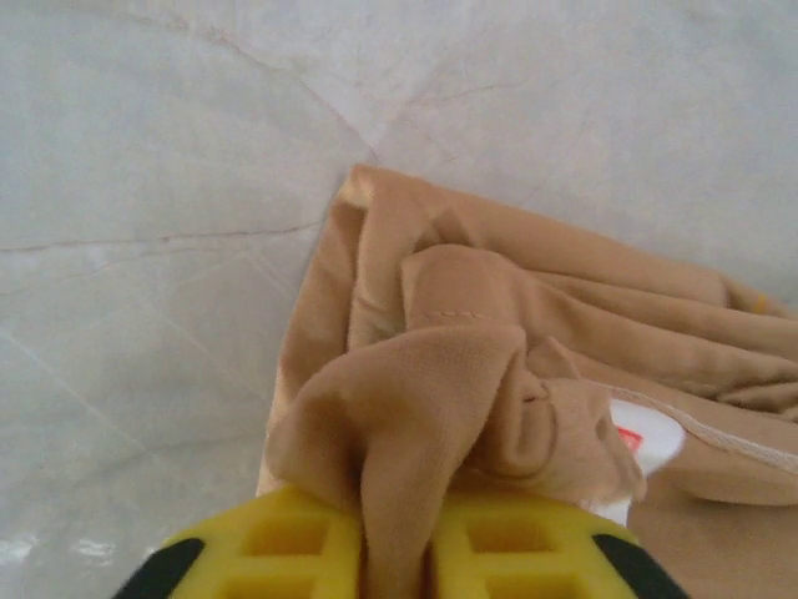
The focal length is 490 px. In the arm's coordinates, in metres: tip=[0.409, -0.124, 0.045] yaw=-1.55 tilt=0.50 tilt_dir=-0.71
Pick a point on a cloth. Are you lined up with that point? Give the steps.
Cloth: at (394, 371)
Spot straight below the gripper: (360, 441)
Offset right in the image ~ -0.007 m (measured in the arm's xy plane; from this camera angle, the point appears right of the landing spot)
Offset up in the image ~ 0.027 m
Image right, in the arm's axes = (cos(yaw), sin(yaw)) = (cos(-1.55), sin(-1.55)) = (0.021, -1.000)
Image up, in the arm's axes = (-sin(yaw), cos(yaw)) = (1.000, 0.021)
Move = offset right * image right + offset up * image up = -0.007 * (0.021, -1.000) + 0.027 * (1.000, 0.021) = (0.027, 0.008) m
Target = tip + move = (0.409, -0.124) + (0.027, 0.008) = (0.436, -0.116) m
Length of the move = sqrt(0.027**2 + 0.008**2) = 0.028 m
Lined up (within 0.02 m)? 0.028 >= 0.02, so no
